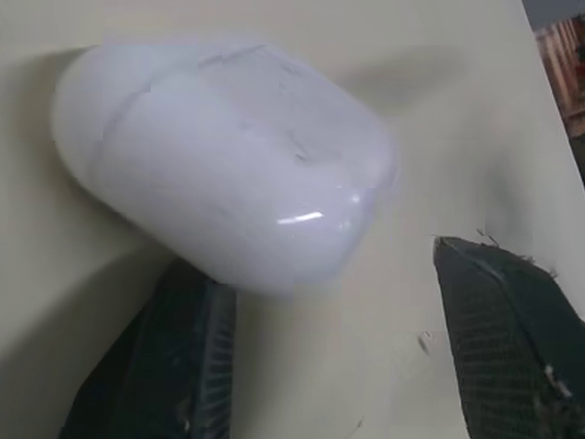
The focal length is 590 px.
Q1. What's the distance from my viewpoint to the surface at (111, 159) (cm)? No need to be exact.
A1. 7 cm.

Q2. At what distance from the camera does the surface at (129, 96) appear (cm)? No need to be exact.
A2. 6 cm.

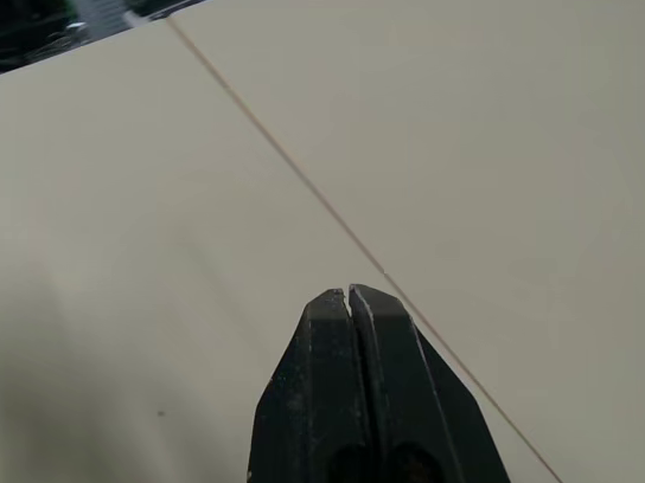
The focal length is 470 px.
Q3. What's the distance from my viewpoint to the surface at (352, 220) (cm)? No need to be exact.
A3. 29 cm.

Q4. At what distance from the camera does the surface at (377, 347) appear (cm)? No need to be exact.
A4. 7 cm.

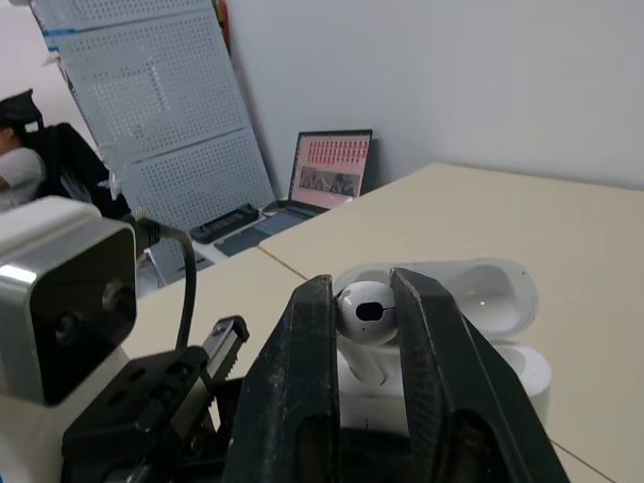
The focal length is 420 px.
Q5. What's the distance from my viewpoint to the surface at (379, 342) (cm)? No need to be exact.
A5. 10 cm.

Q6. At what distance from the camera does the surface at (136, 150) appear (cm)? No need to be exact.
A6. 114 cm.

